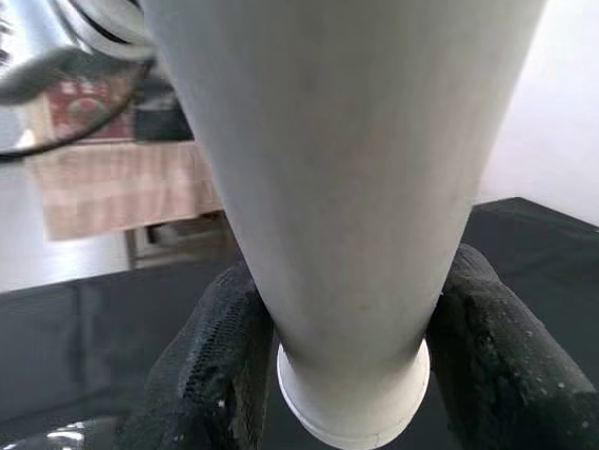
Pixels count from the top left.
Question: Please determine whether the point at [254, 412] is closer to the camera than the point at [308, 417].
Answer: Yes

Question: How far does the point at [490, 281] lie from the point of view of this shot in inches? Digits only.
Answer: 2.9

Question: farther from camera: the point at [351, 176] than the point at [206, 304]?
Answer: No

